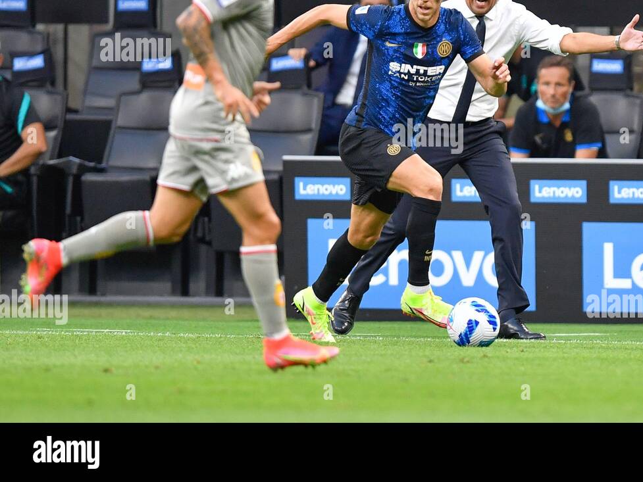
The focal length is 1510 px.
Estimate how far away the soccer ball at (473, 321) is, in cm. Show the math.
Edges: (446, 325), (500, 325)
Actual size ≈ 28.5 cm
Apparent size = 500 - 446 = 54 px
Distance from the camera = focal length * actual size / apparent size = 1510 * 28.5 / 54 = 796.9 cm
